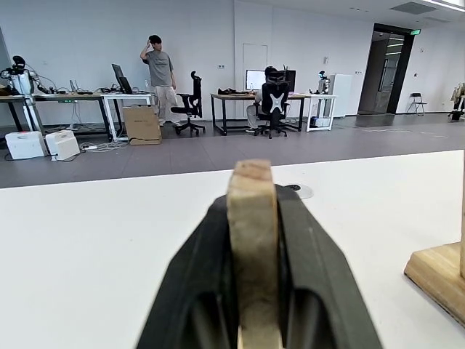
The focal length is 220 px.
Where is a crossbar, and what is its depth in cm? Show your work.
Pixel: (251, 219)
Edge pixels: (233, 256), (277, 253)
Size in pixels = √((277 - 233)² + (256 - 253)²) = 44 px
True size ≈ 1.2 cm
Depth = focal length × true size / size in pixels = 220 × 1.2 / 44 = 6.0 cm
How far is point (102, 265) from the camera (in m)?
0.221
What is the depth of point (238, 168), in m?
0.076
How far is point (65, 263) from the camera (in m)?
0.221
